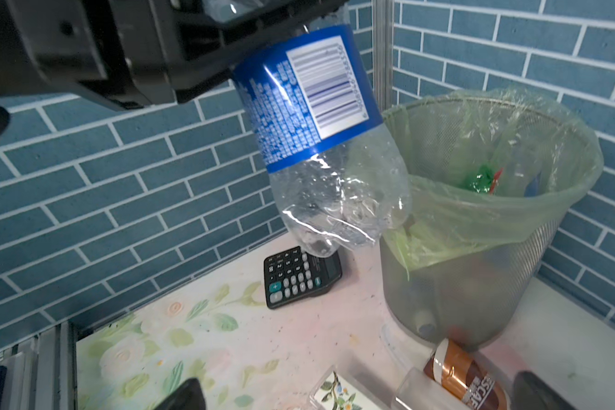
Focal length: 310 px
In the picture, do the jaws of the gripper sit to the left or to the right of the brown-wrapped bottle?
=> Left.
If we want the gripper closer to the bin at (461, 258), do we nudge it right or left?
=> Right.
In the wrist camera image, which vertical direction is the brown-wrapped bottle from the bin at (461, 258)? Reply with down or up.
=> Down.
